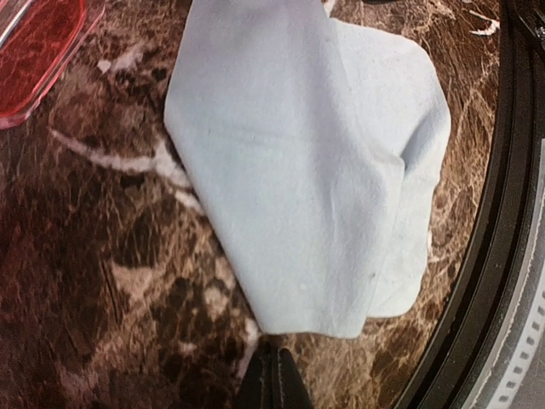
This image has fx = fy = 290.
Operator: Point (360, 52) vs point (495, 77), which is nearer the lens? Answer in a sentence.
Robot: Point (360, 52) is nearer.
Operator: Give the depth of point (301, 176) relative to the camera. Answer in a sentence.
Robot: I'd estimate 99 millimeters.
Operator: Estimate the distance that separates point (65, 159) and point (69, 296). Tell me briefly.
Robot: Roughly 48 millimeters.
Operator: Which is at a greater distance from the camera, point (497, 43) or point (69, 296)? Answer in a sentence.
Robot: Point (497, 43) is more distant.
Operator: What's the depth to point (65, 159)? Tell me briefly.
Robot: 85 millimeters or so.
